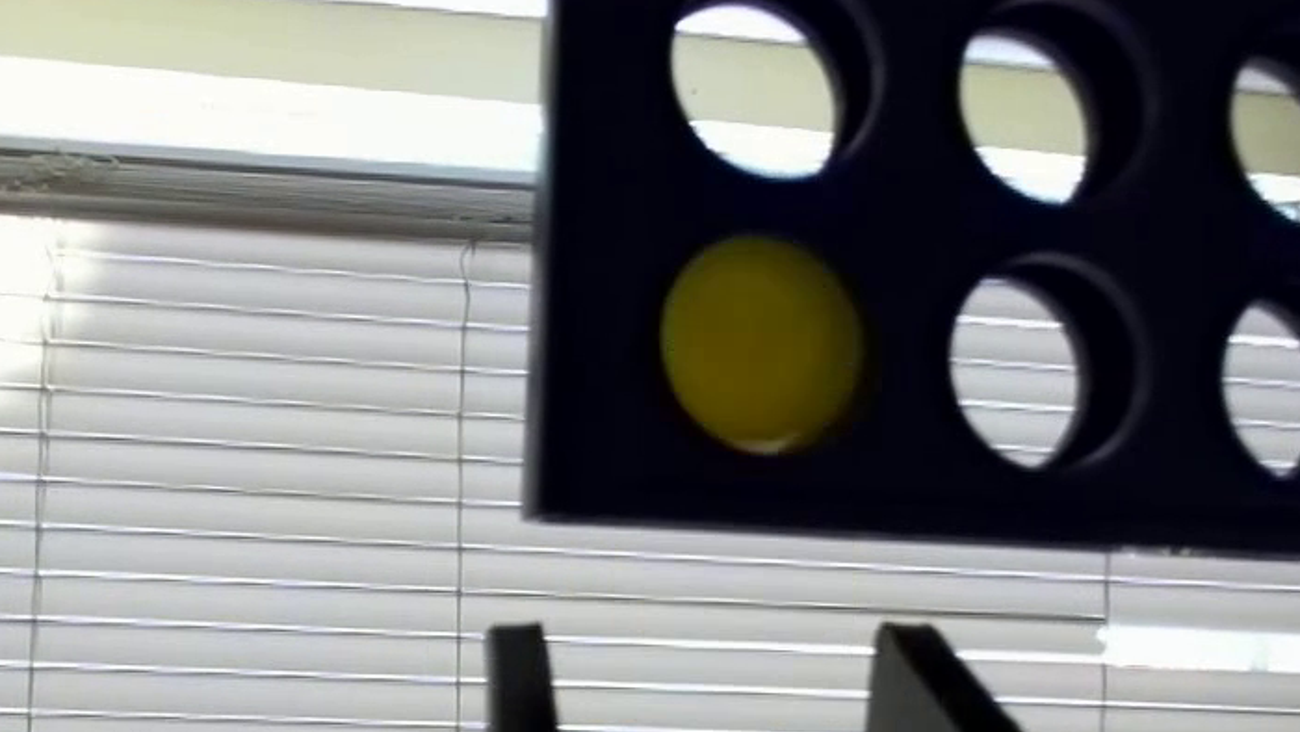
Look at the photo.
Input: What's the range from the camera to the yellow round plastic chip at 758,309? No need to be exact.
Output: About 16 cm.
